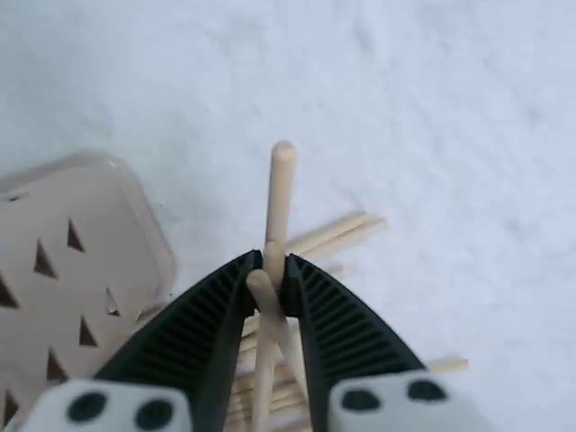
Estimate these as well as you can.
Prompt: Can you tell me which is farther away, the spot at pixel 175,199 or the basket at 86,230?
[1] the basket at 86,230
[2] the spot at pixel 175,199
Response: [2] the spot at pixel 175,199

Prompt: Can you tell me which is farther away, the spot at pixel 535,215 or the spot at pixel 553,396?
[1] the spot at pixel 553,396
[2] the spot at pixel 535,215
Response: [1] the spot at pixel 553,396

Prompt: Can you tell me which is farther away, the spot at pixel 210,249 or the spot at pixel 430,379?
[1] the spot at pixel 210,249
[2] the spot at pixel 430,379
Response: [1] the spot at pixel 210,249

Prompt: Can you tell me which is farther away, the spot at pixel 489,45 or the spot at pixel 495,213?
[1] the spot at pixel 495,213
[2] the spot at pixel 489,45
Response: [1] the spot at pixel 495,213

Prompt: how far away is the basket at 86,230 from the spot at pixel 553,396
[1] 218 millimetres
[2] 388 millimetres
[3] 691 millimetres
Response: [1] 218 millimetres

